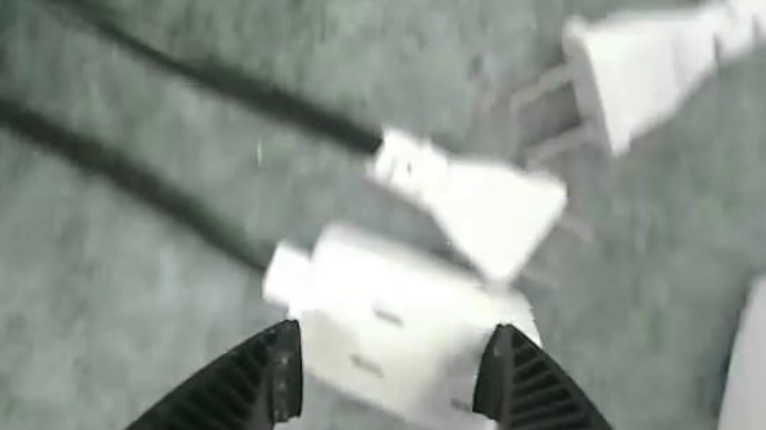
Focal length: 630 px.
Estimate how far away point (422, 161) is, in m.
0.131
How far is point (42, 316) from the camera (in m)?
0.146
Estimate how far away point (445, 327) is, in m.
0.125
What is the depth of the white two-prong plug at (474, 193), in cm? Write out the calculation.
Actual size ≈ 4.0 cm
Edges: (386, 128), (540, 242)
Size in the image = sqrt((540 - 386)^2 + (242 - 128)^2) = 192 px
Distance from the camera = focal length * actual size / size in the image = 630 * 4.0 / 192 = 13.1 cm
